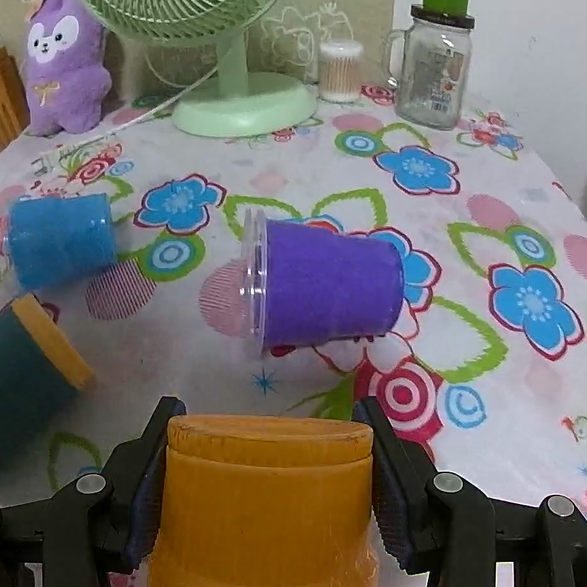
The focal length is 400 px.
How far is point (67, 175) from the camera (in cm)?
39.2
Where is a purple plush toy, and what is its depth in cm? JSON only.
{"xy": [69, 82], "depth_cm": 41.4}
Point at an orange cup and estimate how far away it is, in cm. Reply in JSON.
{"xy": [262, 582], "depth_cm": 7.1}
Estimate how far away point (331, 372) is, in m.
0.223
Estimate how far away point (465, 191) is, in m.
0.329
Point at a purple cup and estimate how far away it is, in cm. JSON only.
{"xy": [316, 285], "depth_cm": 18.8}
